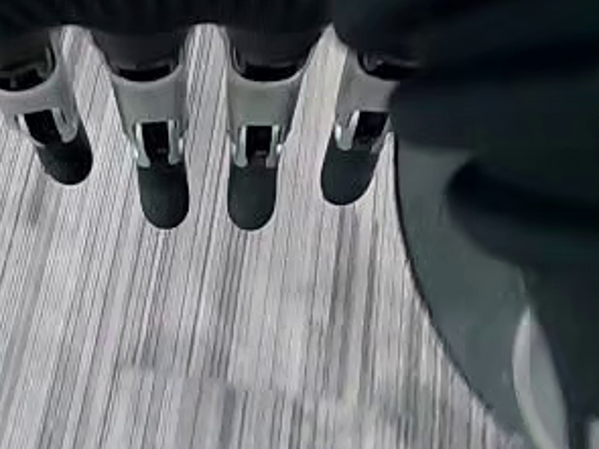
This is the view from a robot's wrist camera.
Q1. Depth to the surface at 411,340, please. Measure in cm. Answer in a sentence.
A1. The estimated depth of the surface at 411,340 from the camera is 61.8 centimetres.

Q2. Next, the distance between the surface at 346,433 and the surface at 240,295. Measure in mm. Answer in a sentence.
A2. The distance separating the surface at 346,433 and the surface at 240,295 is roughly 160 millimetres.

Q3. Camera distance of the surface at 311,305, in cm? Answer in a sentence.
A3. The z-distance from the camera to the surface at 311,305 is 60.5 centimetres.

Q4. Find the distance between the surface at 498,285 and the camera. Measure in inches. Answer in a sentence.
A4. From the viewpoint of this photo, the surface at 498,285 is 4.2 inches away.

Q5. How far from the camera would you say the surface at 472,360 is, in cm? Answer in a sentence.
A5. Looking through the camera, the surface at 472,360 is about 12.7 centimetres away.

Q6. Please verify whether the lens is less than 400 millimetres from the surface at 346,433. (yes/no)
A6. no

